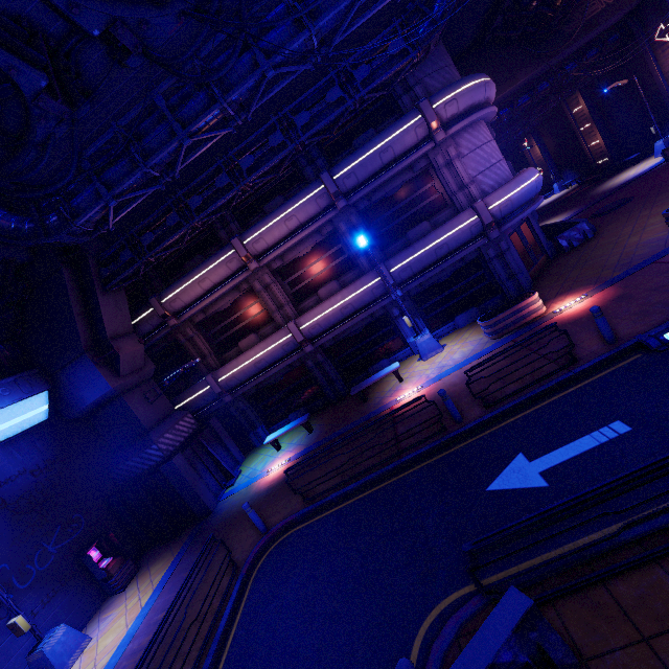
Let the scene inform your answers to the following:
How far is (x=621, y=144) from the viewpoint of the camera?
1112 inches

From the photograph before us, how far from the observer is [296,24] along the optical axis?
745 centimetres

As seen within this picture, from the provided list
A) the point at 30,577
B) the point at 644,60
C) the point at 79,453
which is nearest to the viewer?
the point at 30,577

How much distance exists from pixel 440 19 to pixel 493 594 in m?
15.3

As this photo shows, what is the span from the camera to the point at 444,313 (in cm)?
1650

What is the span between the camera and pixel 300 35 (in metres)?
7.36

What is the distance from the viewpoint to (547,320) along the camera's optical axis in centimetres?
1175

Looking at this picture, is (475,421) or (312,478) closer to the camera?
(475,421)

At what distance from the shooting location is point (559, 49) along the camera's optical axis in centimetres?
1806

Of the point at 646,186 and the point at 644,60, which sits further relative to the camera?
the point at 644,60

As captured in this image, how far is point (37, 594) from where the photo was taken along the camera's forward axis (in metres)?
10.8

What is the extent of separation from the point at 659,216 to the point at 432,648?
18282mm

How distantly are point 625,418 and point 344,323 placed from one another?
11075 mm

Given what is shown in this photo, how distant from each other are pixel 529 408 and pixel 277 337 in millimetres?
11026

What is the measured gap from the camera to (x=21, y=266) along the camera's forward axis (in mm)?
12656

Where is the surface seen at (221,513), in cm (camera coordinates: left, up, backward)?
(449, -710, -1324)

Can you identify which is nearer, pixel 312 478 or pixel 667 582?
pixel 667 582

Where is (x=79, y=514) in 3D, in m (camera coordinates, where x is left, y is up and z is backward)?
(9.99, -7.08, -13.12)

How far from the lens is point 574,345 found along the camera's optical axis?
8.66 meters

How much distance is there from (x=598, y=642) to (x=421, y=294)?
1373 cm

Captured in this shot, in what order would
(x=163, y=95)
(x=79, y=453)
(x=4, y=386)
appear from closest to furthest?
(x=163, y=95) < (x=4, y=386) < (x=79, y=453)

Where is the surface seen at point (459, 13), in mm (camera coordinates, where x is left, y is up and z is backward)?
(-6016, 15480, -16109)

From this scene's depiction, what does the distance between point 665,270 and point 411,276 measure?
27.6ft
